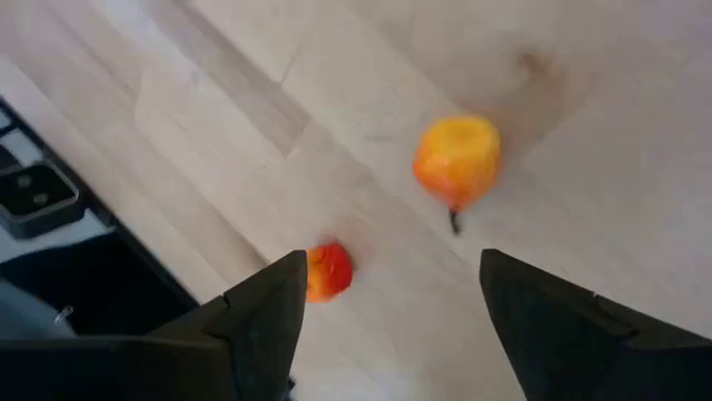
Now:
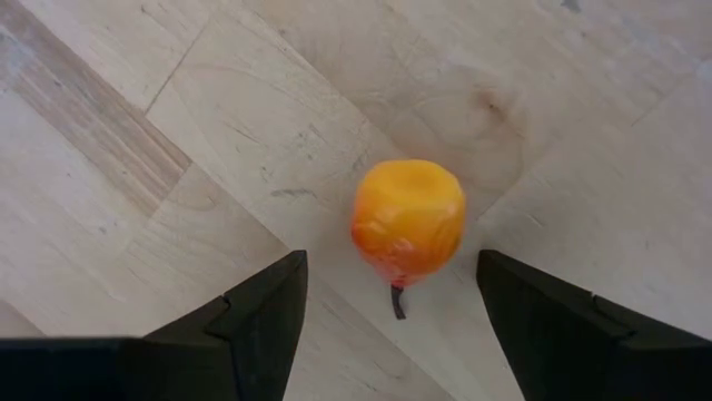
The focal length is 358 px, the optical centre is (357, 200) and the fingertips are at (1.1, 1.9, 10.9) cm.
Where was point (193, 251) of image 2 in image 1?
[314, 179]
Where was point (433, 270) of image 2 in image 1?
[481, 197]
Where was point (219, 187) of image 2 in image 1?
[329, 135]
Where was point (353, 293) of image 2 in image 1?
[422, 211]
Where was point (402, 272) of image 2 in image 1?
[453, 201]
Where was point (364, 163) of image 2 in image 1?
[429, 115]
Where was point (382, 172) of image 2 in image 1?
[436, 127]
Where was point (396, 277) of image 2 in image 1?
[451, 204]
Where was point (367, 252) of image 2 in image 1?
[426, 187]
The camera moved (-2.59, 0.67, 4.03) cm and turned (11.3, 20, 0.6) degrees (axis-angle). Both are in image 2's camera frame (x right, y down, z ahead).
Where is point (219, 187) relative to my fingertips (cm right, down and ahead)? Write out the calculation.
In image 1: (329, 135)
Lens distortion: small
With the camera's turn undone = (329, 135) rotated by (-11.3, -20, -0.6) degrees = (195, 205)
Parallax in x = 195 - 219 = -24 px
Pixels from centre = 195 - 357 = -162 px
Depth = (focal length · move right - pixels from centre · move ahead) / parallax = (358 · (-2.59) - (-162) · 4.03) / (-24) = (-927.22 - (-652.86)) / (-24) = -274.36 / (-24) = 11.4 cm
Right of the camera = (x - centre x) · depth / focal length = (219 - 357) · 11.4 / 358 = -4.4 cm
Down from the camera = (y - centre y) · depth / focal length = (187 - 200) · 11.4 / 358 = -0.4 cm
Offset = (right, down, depth) - fingertips = (-4.4, -0.4, 11.4) - (1.1, 1.9, 10.9) = (-5.5, -2.3, 0.5) cm
Would closing now pinch that exact spot? no
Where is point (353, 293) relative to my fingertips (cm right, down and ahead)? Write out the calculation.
In image 1: (422, 211)
Lens distortion: small
With the camera's turn undone = (422, 211) rotated by (-11.3, -20, -0.6) degrees = (296, 284)
Parallax in x = 296 - 353 = -57 px
Pixels from centre = 296 - 357 = -61 px
Depth = (focal length · move right - pixels from centre · move ahead) / parallax = (358 · (-2.59) - (-61) · 4.03) / (-57) = (-927.22 - (-245.83)) / (-57) = -681.39 / (-57) = 12.0 cm
Right of the camera = (x - centre x) · depth / focal length = (353 - 357) · 12.0 / 358 = -0.1 cm
Down from the camera = (y - centre y) · depth / focal length = (293 - 200) · 12.0 / 358 = 3.1 cm
Offset = (right, down, depth) - fingertips = (-0.1, 3.1, 12.0) - (1.1, 1.9, 10.9) = (-1.2, 1.2, 1.1) cm
Would closing now pinch that exact spot? maybe
